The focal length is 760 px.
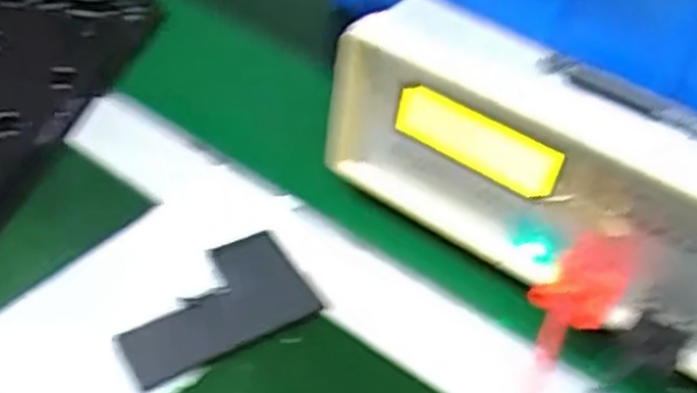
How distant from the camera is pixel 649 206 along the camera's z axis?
33.3 cm

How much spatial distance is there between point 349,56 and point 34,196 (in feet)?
0.629

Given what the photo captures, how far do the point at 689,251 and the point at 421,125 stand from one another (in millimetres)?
136

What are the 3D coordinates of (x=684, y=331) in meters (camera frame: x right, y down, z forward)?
(0.151, 0.061, 0.345)

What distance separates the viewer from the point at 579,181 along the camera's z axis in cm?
34.4

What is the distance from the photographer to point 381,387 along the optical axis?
347 mm

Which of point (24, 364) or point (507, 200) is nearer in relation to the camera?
point (507, 200)

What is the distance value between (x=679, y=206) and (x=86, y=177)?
0.308 meters

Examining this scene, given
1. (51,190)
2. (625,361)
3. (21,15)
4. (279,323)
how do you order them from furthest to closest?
(21,15), (51,190), (279,323), (625,361)

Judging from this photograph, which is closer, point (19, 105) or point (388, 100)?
point (388, 100)

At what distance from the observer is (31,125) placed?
44.6 centimetres

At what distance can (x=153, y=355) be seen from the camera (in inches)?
13.59

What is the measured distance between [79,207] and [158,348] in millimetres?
108

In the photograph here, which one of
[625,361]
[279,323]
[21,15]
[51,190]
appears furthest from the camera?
[21,15]

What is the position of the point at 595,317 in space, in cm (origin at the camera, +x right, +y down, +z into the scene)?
(11.2, 5.5, 34.7)

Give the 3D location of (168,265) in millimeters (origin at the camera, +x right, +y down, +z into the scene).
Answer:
(-108, 42, 451)

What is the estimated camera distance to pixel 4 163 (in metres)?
0.436

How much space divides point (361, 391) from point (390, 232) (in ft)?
0.372

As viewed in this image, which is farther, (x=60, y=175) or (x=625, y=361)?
(x=60, y=175)

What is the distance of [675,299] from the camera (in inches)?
13.61

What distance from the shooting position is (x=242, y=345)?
1.148 feet

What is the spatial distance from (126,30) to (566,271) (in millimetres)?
392

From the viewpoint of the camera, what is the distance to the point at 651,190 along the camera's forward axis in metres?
0.327
